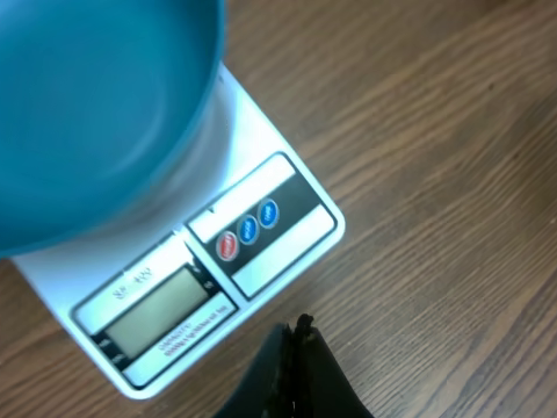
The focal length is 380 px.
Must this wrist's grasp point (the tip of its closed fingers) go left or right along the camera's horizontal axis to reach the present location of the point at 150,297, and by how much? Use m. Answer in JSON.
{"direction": "left", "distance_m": 0.072}

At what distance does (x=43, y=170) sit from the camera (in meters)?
0.192

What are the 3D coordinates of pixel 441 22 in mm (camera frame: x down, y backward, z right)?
(-130, -256, 114)

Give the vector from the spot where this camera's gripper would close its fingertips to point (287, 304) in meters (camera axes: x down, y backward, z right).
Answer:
(0.023, -0.130, 0.001)

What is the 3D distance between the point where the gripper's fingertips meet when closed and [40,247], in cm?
8.8

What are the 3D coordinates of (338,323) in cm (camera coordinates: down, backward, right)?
(6.9, -22.5, 3.6)

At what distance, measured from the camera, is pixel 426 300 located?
0.229 meters

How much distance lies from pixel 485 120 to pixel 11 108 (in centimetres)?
27.9

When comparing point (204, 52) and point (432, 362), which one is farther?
point (432, 362)

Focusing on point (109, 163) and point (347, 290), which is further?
point (347, 290)

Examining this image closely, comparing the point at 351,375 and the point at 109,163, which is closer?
the point at 109,163

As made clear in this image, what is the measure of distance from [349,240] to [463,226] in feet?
0.248

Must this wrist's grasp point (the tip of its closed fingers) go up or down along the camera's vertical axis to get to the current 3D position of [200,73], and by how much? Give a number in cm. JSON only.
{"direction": "up", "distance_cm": 9.6}

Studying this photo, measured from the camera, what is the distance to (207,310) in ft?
0.679

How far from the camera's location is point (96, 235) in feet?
0.666

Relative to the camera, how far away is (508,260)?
234 millimetres

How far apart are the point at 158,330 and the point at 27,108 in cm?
13.1

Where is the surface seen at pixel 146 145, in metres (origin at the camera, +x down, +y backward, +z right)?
(-0.032, -0.192, -0.066)

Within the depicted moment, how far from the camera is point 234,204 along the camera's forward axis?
211 millimetres

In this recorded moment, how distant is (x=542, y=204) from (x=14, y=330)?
1.090 feet

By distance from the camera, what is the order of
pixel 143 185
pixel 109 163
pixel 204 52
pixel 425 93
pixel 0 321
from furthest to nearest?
pixel 425 93 > pixel 0 321 > pixel 109 163 > pixel 204 52 > pixel 143 185

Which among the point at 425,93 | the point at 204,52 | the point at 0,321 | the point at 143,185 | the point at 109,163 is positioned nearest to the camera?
the point at 143,185

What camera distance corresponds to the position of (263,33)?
9.80 inches

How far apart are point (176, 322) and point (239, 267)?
0.044m

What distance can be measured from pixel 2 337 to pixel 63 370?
0.126ft

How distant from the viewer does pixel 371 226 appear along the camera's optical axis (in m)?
0.234

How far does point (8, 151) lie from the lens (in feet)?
0.630
